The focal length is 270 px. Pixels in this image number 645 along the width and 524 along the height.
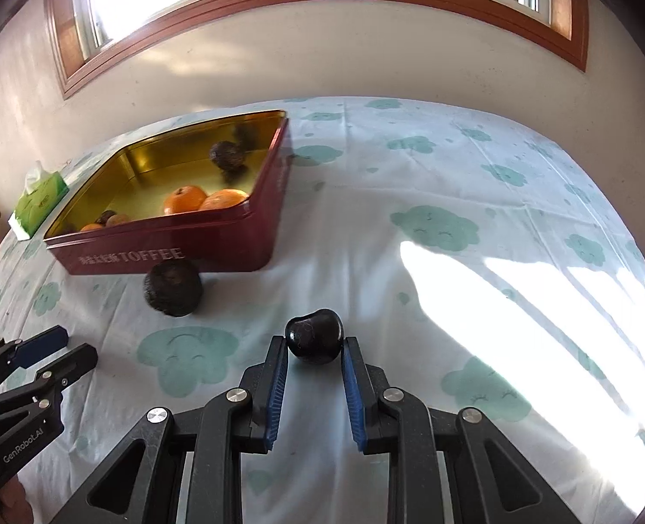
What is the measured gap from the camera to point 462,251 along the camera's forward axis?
0.17 m

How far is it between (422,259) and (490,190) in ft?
0.46

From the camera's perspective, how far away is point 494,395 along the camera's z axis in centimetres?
10.8

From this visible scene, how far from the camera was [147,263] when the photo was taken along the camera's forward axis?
0.16 meters

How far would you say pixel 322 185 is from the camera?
226mm

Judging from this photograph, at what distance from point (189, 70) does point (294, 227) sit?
2.015ft

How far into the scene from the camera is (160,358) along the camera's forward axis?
130mm

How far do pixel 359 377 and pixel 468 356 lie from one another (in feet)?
0.26

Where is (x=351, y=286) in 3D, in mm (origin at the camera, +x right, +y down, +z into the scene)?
(17, 14, 157)

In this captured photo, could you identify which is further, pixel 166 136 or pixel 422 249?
pixel 166 136

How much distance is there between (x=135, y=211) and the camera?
23.3 centimetres

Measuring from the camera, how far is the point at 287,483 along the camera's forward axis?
0.09 m

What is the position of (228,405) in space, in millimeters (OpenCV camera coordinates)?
(-28, 42, 66)

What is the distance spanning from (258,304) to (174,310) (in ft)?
0.16

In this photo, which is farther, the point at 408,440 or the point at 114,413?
the point at 114,413

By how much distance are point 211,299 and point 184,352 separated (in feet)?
0.13

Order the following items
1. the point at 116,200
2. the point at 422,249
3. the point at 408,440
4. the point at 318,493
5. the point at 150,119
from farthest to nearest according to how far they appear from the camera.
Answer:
the point at 150,119
the point at 116,200
the point at 422,249
the point at 318,493
the point at 408,440

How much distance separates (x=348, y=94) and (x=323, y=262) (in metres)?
0.51

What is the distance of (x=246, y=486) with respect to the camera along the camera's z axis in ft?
0.28

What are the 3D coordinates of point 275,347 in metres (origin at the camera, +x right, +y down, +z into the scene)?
(-0.019, 0.036, 0.105)

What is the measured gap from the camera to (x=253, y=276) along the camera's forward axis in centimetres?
16.6

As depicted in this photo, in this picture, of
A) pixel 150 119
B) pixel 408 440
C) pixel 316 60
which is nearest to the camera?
pixel 408 440

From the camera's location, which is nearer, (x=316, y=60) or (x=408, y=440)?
(x=408, y=440)
